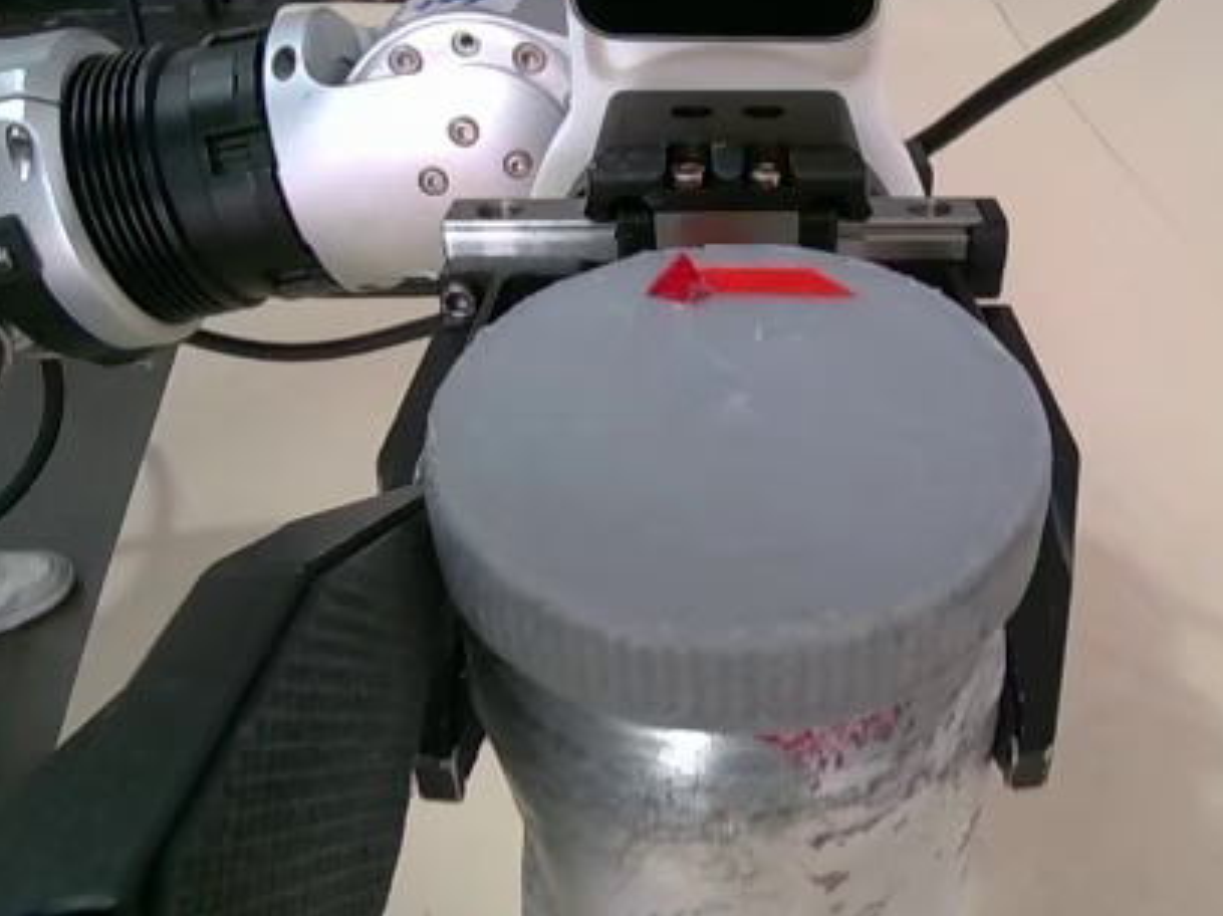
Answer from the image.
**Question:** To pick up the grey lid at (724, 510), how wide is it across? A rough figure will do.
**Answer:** 4 centimetres.

